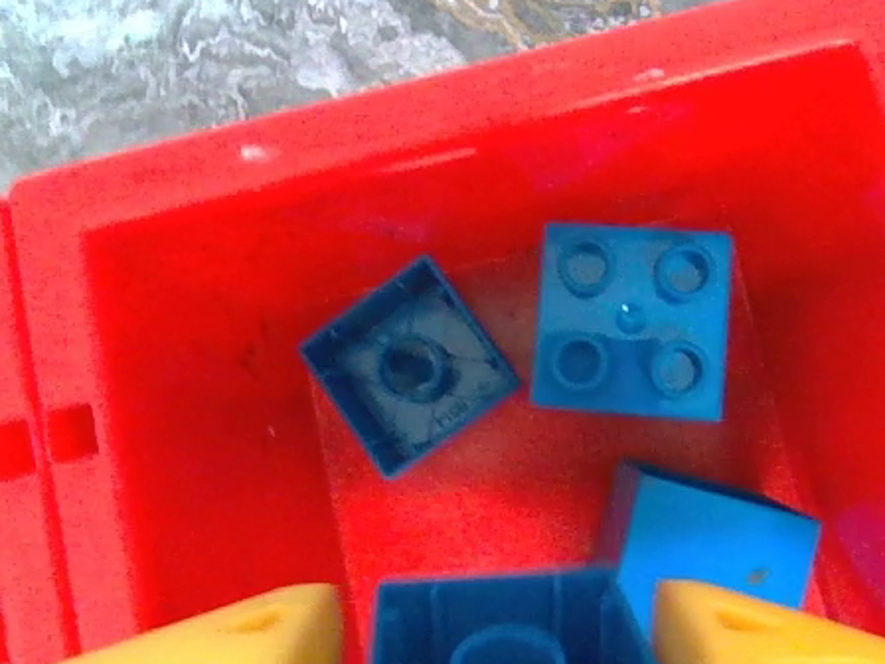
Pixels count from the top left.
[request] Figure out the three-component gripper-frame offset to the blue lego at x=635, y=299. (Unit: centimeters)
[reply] Right by 2.3 centimeters, up by 2.2 centimeters, forward by 5.0 centimeters.
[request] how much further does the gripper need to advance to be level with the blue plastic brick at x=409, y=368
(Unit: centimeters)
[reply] Approximately 6.8 centimeters.
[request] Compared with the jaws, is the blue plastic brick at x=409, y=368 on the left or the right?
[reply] Left.
